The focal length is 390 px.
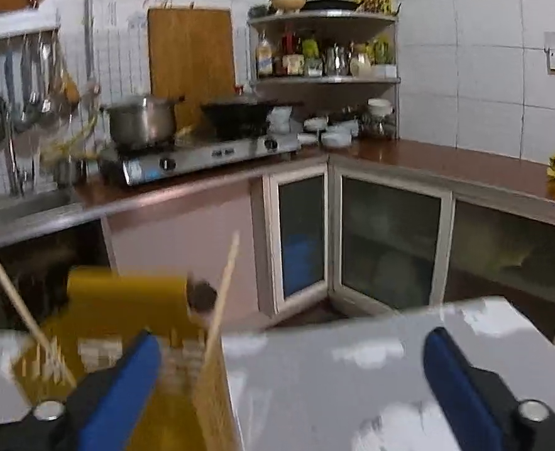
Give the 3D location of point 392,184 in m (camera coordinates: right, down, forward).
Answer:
(0.409, -0.145, 1.335)

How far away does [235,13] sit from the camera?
1.723m

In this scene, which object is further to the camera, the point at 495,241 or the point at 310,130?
the point at 310,130

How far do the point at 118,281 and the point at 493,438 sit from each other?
0.271 metres

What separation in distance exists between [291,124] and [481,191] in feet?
3.588

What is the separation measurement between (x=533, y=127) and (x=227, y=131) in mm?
1280

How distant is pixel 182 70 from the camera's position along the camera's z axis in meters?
1.619

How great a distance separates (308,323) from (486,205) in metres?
0.913

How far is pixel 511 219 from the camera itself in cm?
103.6

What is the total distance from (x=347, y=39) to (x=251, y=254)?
48.47 inches

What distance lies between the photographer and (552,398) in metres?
0.302

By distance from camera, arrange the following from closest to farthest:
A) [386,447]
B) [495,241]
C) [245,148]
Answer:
[386,447] → [495,241] → [245,148]

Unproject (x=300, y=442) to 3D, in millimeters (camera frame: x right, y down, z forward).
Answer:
(19, 193, 306)

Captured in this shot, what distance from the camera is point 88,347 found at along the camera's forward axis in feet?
0.964

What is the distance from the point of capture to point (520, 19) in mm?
1216

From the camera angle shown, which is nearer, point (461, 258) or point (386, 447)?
point (386, 447)

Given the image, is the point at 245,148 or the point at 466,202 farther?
the point at 245,148

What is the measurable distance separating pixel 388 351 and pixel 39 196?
4.151 ft

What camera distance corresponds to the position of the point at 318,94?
206.3 cm

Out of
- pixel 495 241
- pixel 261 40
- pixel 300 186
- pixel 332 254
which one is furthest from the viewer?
pixel 261 40

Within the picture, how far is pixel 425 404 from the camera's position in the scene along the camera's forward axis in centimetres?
33.3

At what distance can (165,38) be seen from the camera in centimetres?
152.8

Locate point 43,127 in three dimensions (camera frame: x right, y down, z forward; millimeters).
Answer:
(-915, -381, 1276)
